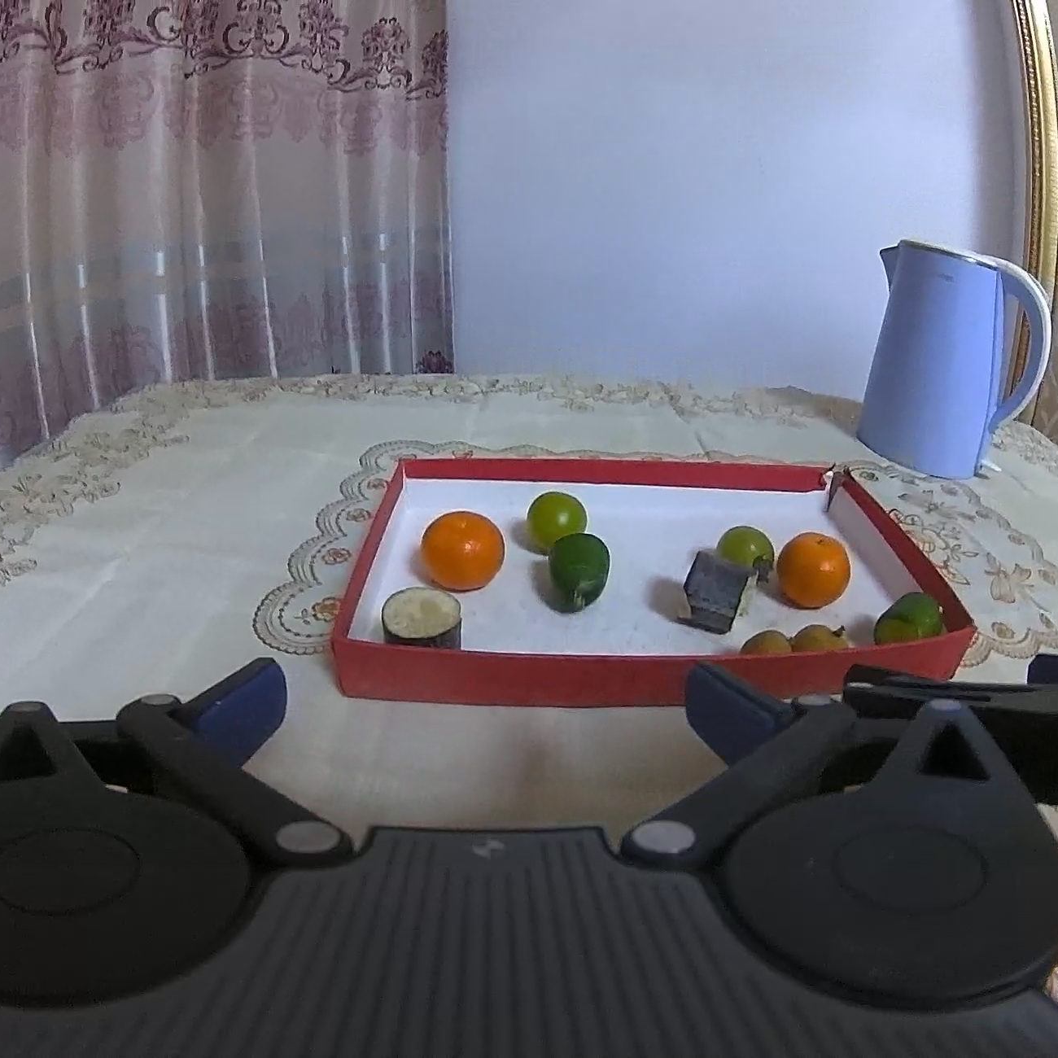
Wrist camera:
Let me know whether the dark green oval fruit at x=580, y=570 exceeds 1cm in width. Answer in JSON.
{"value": true}

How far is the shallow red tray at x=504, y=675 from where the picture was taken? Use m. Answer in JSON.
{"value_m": 0.232}

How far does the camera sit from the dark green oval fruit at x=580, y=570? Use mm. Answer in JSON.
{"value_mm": 288}

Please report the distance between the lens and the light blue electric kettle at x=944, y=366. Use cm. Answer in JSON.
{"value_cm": 44.7}

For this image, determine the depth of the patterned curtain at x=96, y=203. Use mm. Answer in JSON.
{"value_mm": 657}

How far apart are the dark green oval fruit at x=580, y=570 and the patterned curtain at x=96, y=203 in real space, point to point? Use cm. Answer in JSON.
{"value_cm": 86.2}

